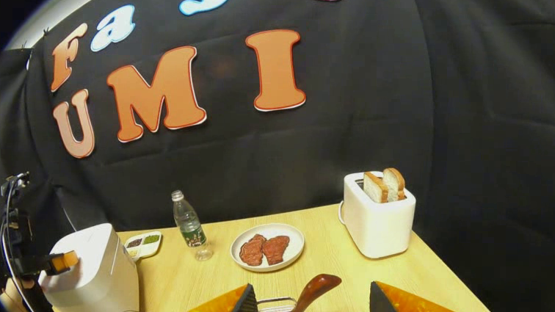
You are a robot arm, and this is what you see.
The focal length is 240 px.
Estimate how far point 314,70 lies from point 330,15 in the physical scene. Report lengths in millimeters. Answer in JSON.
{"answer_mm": 235}
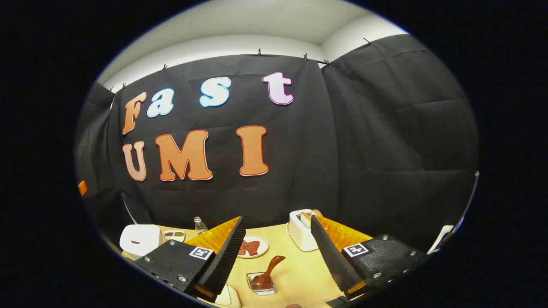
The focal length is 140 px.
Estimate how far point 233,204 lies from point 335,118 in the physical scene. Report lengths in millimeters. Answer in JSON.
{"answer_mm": 887}
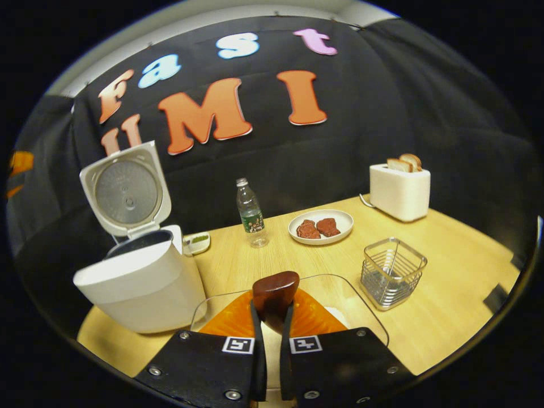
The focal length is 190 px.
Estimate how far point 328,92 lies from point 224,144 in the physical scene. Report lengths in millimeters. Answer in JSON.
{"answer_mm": 510}
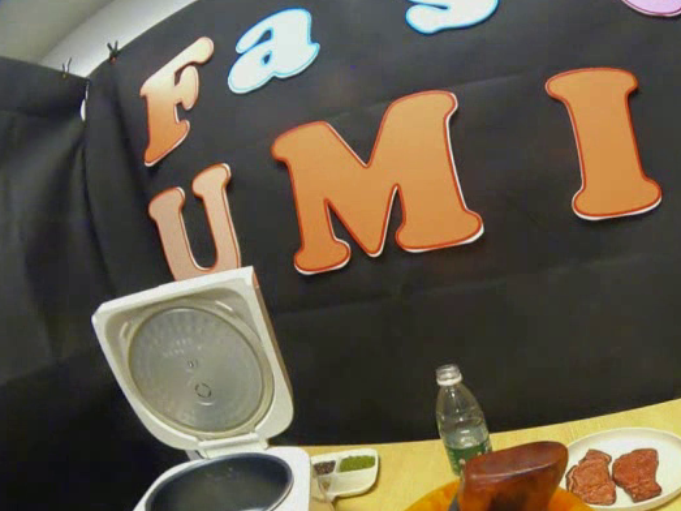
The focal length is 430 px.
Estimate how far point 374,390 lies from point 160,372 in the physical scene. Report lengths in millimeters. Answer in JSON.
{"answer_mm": 441}
